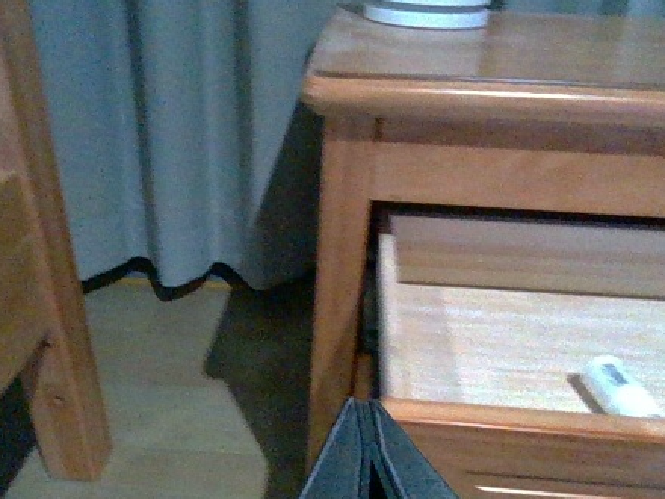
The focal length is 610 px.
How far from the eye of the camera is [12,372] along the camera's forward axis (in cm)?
49.4

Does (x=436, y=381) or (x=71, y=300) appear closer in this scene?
(x=436, y=381)

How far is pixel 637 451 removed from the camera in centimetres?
26.0

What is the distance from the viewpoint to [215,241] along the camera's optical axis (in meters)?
1.027

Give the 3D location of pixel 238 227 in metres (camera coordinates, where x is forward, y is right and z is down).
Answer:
(1.008, -0.158, -0.036)

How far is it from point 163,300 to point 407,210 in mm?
664

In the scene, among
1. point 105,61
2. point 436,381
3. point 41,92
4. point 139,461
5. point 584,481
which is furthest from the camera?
point 105,61

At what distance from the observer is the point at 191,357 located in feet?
2.930

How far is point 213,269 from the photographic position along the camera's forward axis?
3.585 ft

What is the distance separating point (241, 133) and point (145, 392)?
0.402m

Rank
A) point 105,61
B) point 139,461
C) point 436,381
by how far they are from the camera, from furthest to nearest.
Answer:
point 105,61 > point 139,461 > point 436,381

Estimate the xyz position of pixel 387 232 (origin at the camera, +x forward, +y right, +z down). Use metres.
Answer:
(0.471, 0.042, -0.013)

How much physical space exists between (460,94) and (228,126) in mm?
583

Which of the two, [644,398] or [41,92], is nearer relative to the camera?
[644,398]

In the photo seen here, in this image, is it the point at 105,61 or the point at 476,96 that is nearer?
the point at 476,96

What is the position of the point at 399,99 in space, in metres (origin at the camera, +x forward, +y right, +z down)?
(0.411, 0.044, -0.099)

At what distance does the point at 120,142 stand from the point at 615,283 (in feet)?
2.456

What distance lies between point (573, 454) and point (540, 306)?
22.3 centimetres

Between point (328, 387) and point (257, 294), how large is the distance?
576 millimetres

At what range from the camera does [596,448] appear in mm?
260

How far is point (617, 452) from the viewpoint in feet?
0.854

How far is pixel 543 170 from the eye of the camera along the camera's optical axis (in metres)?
0.441

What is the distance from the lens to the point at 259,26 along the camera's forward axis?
2.633 feet
